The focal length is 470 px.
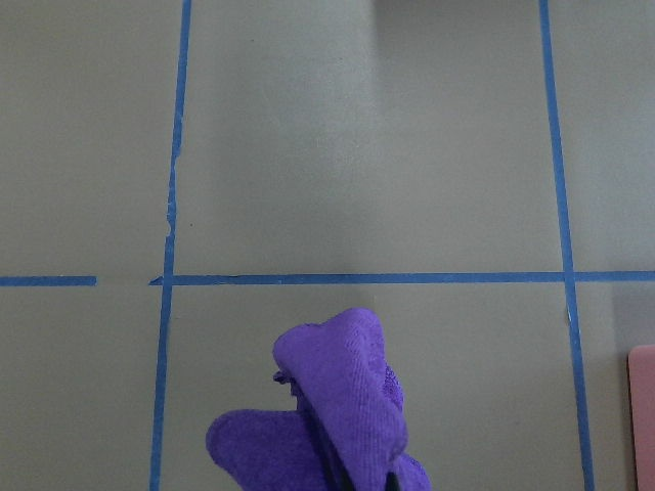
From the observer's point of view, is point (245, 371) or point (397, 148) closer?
point (245, 371)

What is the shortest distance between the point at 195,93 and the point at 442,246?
1.013 feet

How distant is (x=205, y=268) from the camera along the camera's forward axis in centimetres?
47.7

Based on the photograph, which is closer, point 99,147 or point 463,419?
point 463,419

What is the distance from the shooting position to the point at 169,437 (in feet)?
1.47

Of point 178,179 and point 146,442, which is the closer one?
point 146,442

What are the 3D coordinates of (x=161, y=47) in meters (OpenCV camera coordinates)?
(-0.185, -0.217, 0.523)

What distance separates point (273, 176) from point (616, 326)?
1.223 ft

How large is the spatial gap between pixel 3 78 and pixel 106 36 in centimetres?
12.1

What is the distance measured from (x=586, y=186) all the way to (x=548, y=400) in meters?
0.22

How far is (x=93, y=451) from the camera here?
0.45 meters

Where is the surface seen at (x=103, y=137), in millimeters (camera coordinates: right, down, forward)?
(-240, -113, 504)

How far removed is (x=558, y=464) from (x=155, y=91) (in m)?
0.55

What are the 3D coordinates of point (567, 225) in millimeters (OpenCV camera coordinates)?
(243, -19, 481)

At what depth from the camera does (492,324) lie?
0.46 m

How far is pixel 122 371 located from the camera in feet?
1.51

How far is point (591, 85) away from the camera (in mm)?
508

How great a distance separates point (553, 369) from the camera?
0.46 m

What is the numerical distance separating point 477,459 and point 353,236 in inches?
9.49

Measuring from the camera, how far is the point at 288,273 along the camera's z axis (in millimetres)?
475

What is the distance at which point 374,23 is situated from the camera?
526mm
